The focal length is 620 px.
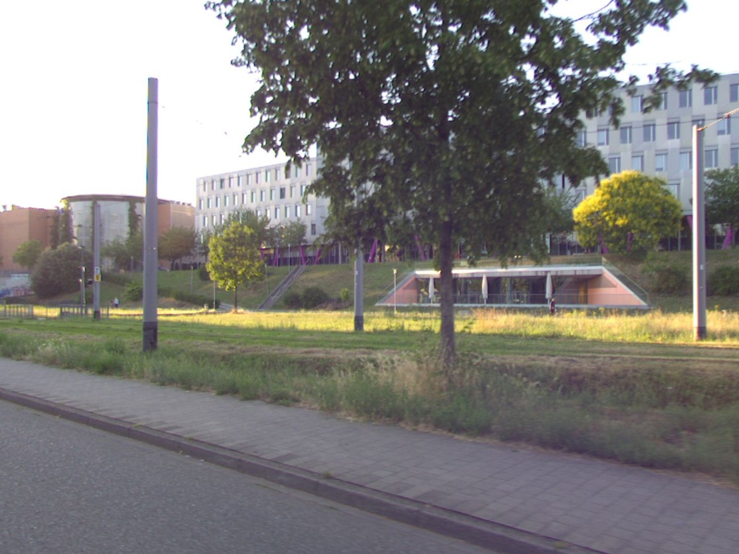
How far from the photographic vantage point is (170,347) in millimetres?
15655

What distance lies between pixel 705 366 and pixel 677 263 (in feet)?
186

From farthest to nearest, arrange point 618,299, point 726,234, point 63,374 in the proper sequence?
point 726,234
point 618,299
point 63,374

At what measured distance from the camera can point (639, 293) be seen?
187ft

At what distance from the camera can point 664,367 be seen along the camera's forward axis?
33.9 ft

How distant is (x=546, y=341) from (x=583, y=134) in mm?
11360

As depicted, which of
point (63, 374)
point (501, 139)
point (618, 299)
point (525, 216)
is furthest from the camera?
point (618, 299)

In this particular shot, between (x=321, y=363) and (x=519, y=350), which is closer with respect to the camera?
(x=321, y=363)

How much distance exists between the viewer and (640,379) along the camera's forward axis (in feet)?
32.6

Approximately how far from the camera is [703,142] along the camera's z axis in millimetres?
18285

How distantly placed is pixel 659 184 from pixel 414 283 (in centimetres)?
2966

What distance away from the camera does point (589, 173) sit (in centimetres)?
782

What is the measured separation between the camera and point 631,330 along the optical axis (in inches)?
843

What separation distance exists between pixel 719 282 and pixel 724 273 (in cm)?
84

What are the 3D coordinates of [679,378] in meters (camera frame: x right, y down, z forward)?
(4.89, 1.56, 9.82)

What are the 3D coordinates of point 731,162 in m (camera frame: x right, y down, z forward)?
(45.95, -14.16, 79.04)

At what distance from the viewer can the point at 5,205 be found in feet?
104

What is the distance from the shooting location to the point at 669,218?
2425 inches

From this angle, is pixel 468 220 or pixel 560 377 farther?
pixel 560 377

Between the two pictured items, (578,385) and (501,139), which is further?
(578,385)

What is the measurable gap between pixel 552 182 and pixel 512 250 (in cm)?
93

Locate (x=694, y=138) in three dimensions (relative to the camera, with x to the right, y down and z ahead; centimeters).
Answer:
(950, -393, 1823)

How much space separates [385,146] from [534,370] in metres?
5.57
